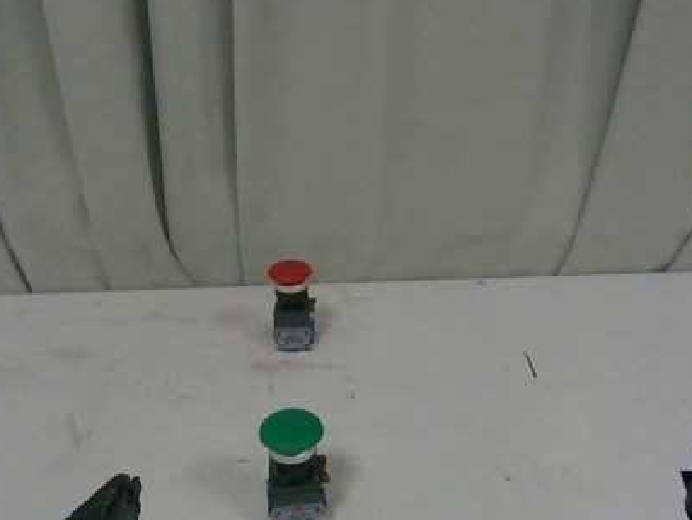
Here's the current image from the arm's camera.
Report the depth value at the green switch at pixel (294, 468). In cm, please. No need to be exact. Around 39 cm.
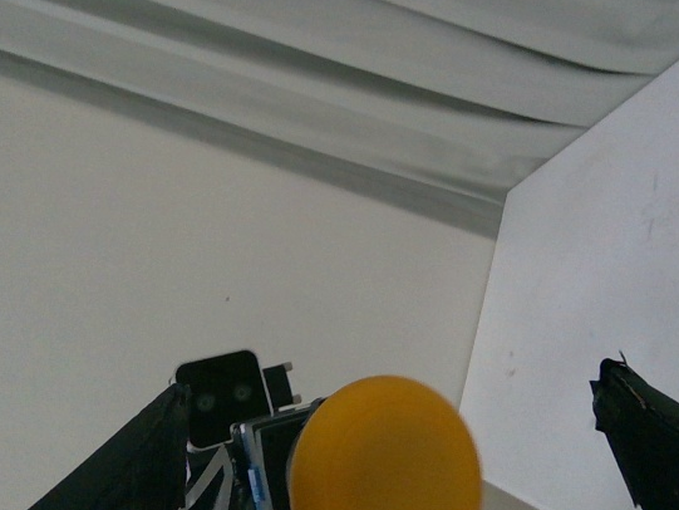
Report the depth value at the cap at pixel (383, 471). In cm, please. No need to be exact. Around 8 cm.
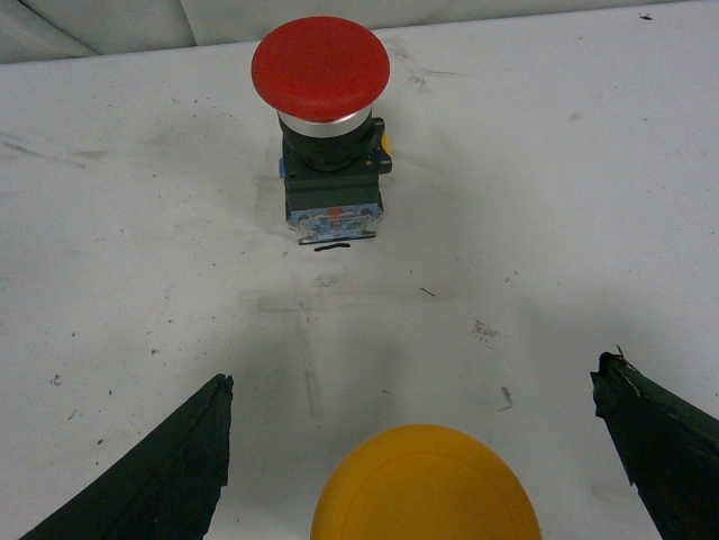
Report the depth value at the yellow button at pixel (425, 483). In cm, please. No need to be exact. Around 7 cm.
